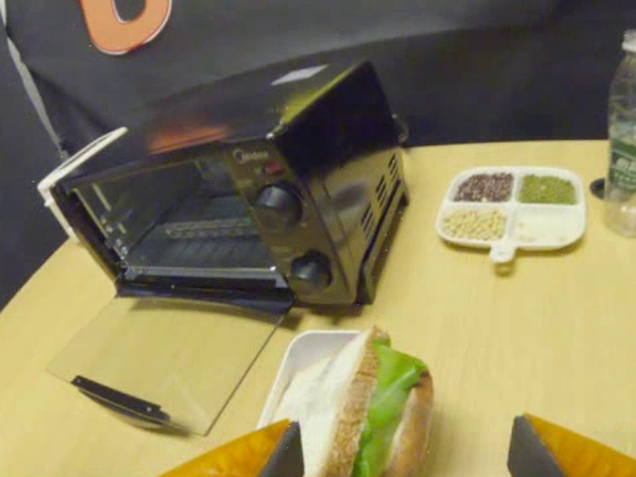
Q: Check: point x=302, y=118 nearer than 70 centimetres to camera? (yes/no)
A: yes
